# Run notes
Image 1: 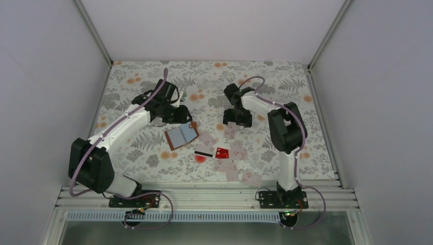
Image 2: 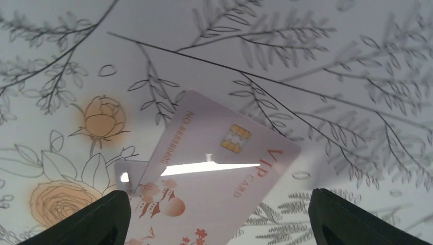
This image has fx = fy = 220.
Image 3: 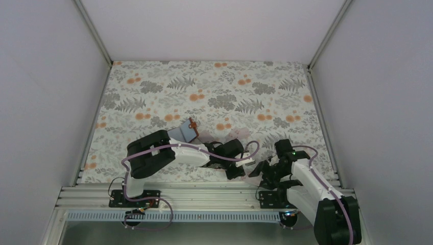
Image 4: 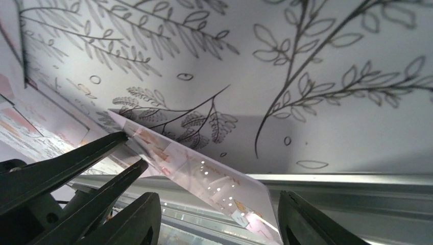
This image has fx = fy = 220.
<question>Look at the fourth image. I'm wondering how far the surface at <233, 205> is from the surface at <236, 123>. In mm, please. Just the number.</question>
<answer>63</answer>
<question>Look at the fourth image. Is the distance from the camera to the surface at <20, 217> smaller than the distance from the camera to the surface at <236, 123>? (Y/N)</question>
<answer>N</answer>
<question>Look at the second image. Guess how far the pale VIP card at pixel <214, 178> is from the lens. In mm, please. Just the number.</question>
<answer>100</answer>
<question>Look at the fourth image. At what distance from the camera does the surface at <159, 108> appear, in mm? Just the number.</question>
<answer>80</answer>
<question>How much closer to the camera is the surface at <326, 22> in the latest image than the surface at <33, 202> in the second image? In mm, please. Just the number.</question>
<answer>70</answer>
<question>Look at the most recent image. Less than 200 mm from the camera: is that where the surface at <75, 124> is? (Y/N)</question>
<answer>Y</answer>
